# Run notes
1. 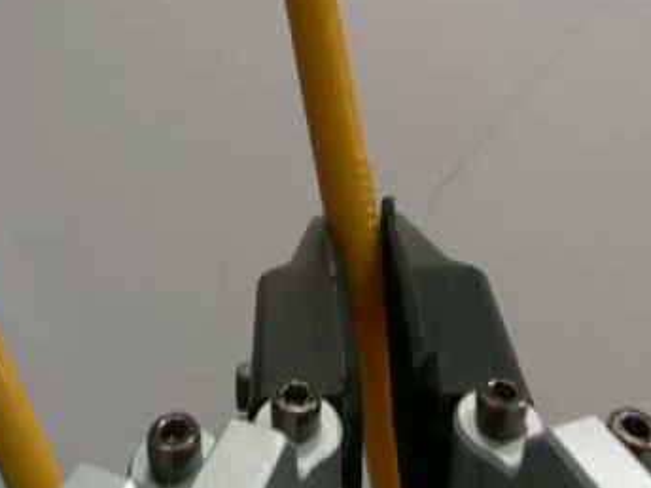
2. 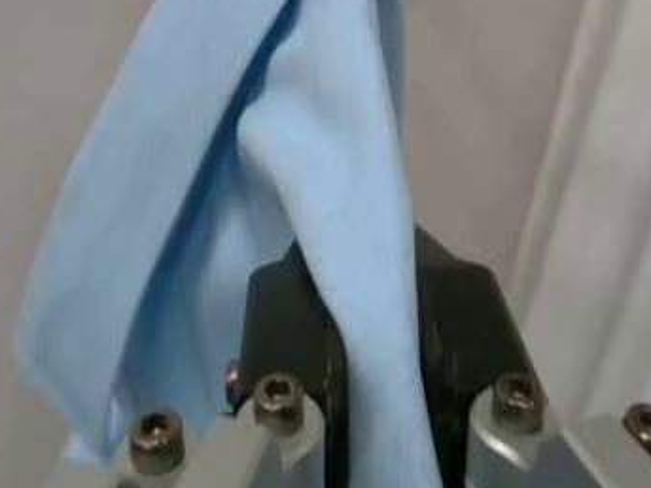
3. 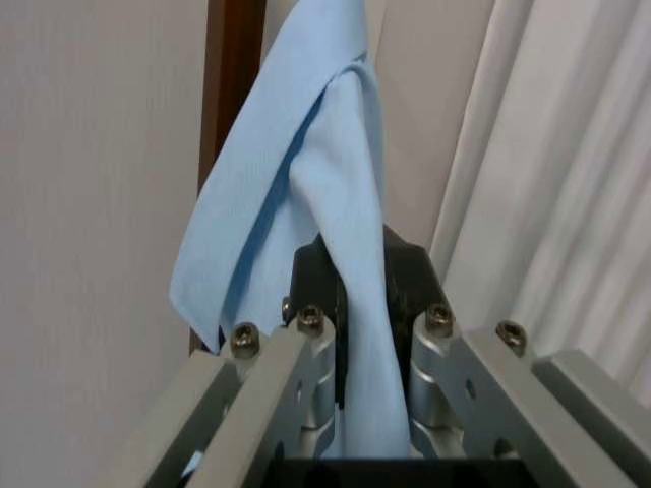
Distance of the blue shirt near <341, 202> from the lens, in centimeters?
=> 12.6
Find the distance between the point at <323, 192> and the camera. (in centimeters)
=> 13.1
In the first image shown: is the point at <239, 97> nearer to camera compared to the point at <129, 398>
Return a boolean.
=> false
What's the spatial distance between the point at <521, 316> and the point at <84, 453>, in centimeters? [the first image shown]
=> 46.9
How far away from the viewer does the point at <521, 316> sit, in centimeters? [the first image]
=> 66.7
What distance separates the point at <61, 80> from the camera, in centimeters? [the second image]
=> 50.3
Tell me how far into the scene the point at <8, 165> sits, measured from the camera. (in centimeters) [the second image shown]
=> 50.2
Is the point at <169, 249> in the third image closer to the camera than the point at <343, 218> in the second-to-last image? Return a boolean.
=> false
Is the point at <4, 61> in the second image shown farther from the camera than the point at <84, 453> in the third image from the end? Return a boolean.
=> false
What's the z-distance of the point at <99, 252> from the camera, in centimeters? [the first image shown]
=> 67.1
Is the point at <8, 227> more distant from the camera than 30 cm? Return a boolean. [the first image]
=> true
